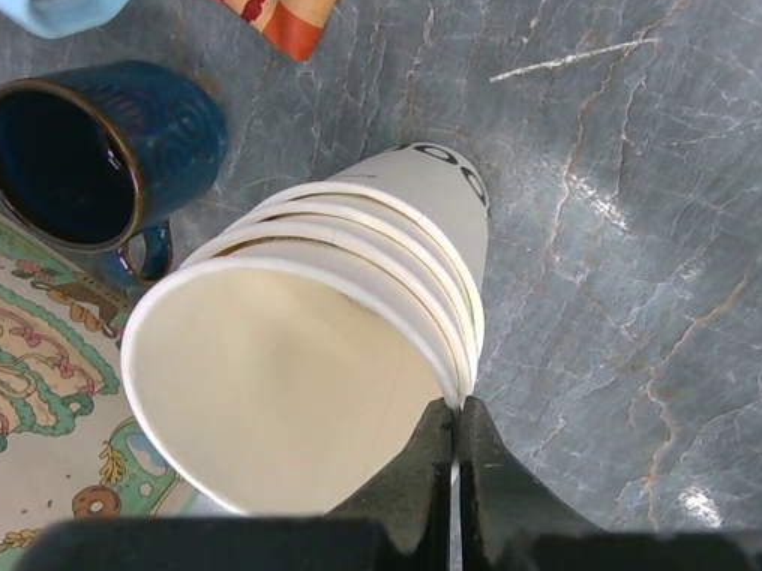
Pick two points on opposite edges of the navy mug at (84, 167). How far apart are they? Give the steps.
Real size ≈ 8.2 cm
Endpoints: (47, 241), (139, 62)
Size in the image = √((139 - 47)² + (241 - 62)²) = 201 px
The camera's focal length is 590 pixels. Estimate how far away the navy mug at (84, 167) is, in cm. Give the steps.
Depth = focal length × real size / size in the image = 590 × 8.2 / 201 = 24.1 cm
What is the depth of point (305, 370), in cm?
19.3
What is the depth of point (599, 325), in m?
0.304
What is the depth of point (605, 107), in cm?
25.0
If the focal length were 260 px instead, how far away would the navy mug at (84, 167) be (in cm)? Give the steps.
Depth = focal length × real size / size in the image = 260 × 8.2 / 201 = 10.6 cm
